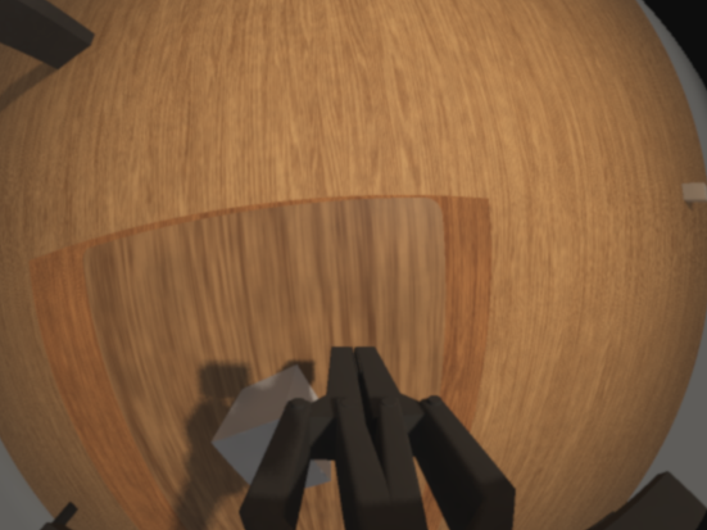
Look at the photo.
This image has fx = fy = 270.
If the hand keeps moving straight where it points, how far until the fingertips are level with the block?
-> 0.016 m
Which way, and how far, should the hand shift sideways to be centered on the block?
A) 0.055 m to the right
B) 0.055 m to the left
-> B
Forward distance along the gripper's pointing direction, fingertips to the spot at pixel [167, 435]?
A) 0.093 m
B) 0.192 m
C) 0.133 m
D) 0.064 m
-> A
